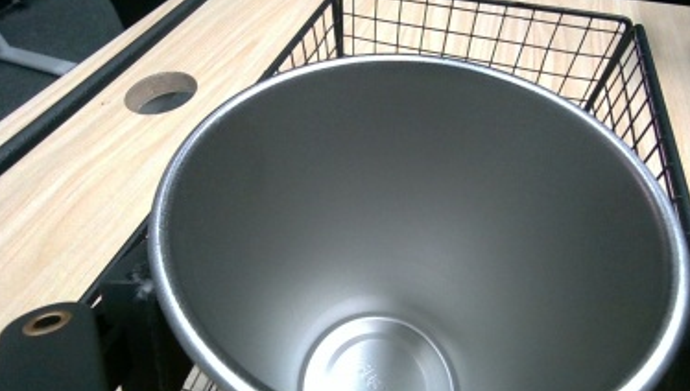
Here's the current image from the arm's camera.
| the point at column 689, row 54 vs the point at column 178, row 207 farther | The point at column 689, row 54 |
| direct distance the point at column 366, row 303–the point at column 572, row 32 | 31.6 cm |
| the point at column 689, row 54 ↔ the point at column 290, row 113 distance | 35.4 cm |
| true distance the point at column 178, row 207 to the point at column 513, row 319 | 7.6 cm |
